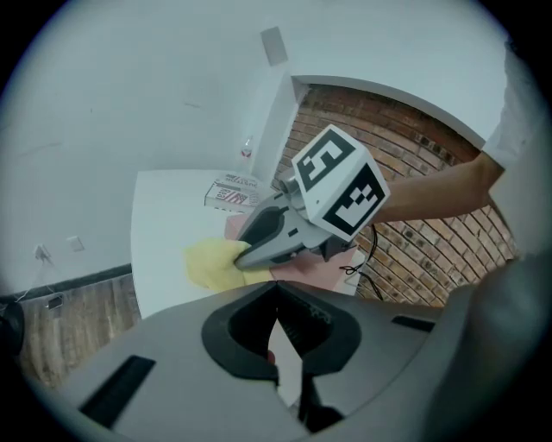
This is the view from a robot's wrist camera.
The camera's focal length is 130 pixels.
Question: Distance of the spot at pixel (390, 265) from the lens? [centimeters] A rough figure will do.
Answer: 53 cm.

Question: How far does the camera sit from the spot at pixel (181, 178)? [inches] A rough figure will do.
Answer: 18 in.

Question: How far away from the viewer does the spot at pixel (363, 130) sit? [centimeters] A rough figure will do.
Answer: 51 cm.

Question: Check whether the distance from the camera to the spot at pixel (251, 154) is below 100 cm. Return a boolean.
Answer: True

